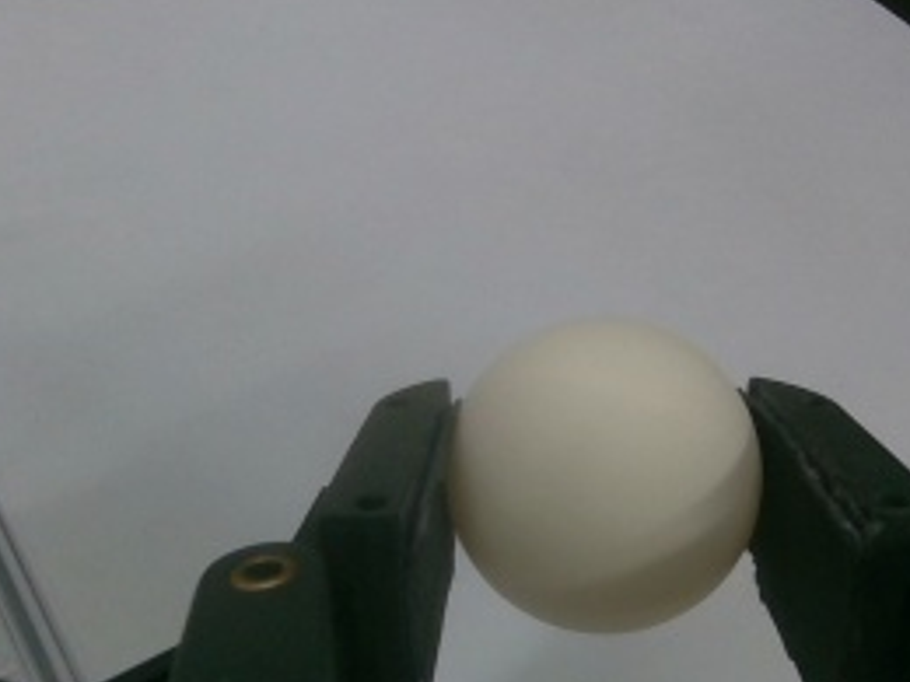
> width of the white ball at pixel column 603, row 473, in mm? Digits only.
35
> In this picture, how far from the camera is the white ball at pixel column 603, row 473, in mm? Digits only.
71
